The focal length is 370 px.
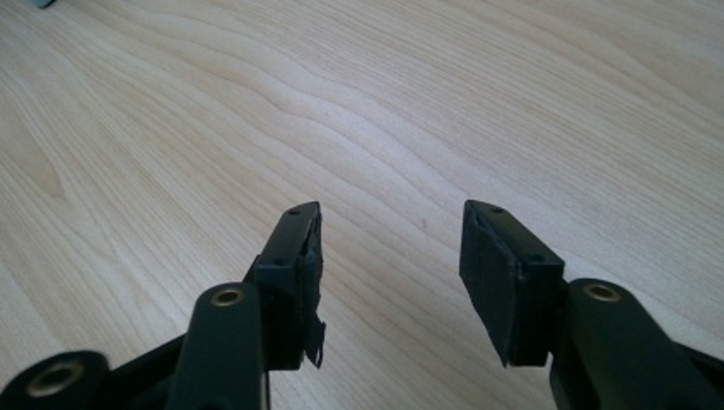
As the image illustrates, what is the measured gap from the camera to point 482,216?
0.296 ft

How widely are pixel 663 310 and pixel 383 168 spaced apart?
12.3 centimetres

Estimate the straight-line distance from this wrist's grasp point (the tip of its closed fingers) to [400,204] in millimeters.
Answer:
55

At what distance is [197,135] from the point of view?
19.4cm

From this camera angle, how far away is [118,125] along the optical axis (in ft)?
0.67

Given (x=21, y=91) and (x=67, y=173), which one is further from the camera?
(x=21, y=91)

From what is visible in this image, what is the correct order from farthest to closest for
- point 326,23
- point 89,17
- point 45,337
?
point 89,17, point 326,23, point 45,337

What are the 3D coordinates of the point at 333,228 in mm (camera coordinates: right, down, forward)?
(-12, 10, 165)

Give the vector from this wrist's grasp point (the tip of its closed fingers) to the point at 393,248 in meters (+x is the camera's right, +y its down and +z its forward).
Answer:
(0.005, 0.012, 0.046)

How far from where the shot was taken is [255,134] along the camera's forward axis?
0.19 m

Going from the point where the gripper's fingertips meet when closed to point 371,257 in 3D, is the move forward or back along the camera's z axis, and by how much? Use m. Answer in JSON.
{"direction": "forward", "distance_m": 0.046}

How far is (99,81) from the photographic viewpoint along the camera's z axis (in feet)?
0.72

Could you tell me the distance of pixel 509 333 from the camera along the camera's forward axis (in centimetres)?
7.4

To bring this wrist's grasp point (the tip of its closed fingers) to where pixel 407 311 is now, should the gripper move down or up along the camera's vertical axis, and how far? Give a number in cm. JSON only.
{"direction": "down", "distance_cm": 3.6}

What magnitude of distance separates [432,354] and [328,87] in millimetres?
138

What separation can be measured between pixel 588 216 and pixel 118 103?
9.74 inches

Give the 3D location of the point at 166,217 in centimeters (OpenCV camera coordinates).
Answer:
(-9.3, 0.6, 17.7)

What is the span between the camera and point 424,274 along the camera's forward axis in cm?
15.3

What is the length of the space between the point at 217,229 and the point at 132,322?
0.05 metres

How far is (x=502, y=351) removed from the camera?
77 mm

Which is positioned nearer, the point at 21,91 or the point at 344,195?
the point at 344,195

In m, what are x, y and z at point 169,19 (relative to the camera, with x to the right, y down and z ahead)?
(-0.120, -0.116, 0.232)

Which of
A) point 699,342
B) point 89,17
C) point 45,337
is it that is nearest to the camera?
point 699,342

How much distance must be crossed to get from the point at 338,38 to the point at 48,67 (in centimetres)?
18.3

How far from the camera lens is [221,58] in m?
0.21

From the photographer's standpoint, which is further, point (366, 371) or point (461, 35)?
point (461, 35)

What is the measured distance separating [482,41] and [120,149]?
0.20 meters
